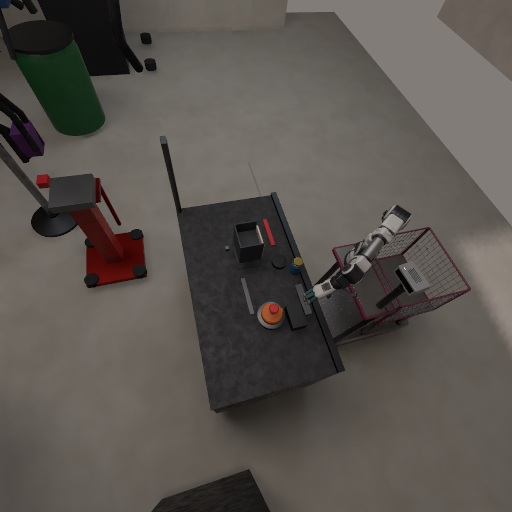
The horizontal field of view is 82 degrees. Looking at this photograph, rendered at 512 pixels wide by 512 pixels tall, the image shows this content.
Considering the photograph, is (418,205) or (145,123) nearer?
(418,205)

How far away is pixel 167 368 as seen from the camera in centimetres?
231.8

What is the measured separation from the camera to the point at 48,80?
288.6cm

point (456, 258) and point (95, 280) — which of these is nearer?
point (95, 280)

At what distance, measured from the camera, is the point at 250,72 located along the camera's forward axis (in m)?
4.535

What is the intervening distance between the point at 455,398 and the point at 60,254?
145.36 inches

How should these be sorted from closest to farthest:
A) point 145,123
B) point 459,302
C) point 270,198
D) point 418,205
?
point 270,198, point 459,302, point 418,205, point 145,123

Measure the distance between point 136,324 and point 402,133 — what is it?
4.189m

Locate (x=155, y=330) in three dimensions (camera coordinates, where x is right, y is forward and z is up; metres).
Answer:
(-0.850, 2.456, -0.630)

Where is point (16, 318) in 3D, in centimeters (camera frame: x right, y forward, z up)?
(-198.3, 240.5, -51.7)

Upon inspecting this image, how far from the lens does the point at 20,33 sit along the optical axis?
278.4cm

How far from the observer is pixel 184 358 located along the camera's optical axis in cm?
236.6

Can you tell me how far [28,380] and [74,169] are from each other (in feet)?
7.231

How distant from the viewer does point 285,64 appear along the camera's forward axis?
4743 mm

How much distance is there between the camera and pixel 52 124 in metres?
3.423

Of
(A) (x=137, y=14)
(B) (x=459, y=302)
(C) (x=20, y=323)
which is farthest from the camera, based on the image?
(A) (x=137, y=14)

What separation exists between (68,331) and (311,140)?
136.30 inches

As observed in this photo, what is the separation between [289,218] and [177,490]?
8.191 feet

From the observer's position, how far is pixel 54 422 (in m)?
2.076

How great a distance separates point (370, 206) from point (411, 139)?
4.970 ft

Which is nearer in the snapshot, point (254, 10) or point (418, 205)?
point (418, 205)

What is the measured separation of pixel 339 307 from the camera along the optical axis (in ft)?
8.354

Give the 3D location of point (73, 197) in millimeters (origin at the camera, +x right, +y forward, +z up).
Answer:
(-1187, 1890, 380)
